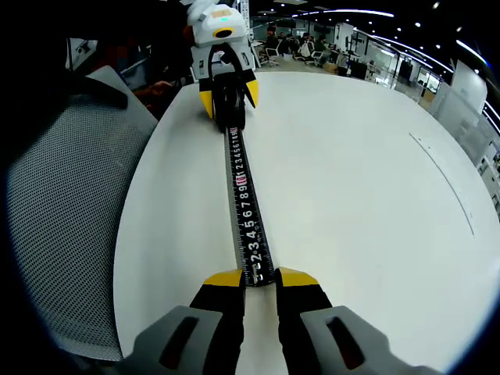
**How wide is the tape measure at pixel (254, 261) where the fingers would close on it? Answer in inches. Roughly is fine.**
1 in

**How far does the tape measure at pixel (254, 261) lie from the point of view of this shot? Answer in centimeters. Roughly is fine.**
12 cm

